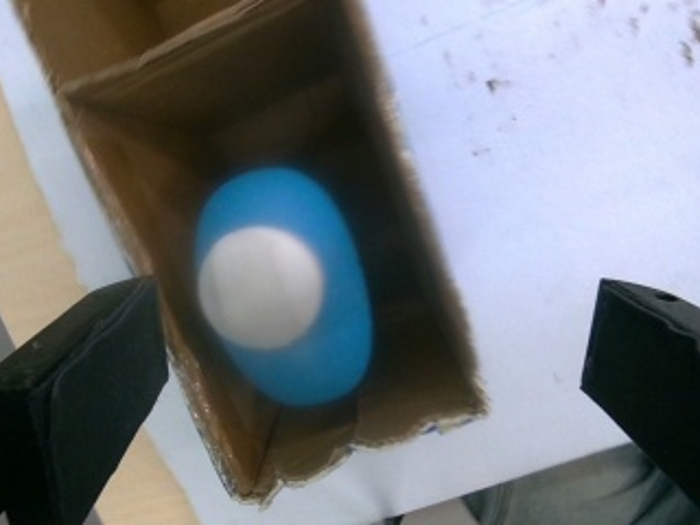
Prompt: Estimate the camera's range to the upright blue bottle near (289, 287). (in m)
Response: 0.122 meters from the camera.

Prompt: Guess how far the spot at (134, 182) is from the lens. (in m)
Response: Maybe 0.171 meters.

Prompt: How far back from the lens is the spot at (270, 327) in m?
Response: Around 0.124 meters.

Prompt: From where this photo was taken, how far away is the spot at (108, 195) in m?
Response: Looks like 0.152 meters.

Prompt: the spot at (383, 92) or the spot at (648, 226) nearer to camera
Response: The spot at (383, 92), I think.

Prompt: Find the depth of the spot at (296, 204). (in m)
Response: It's about 0.138 meters away.

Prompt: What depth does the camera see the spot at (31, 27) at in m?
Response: Its depth is about 0.142 meters.

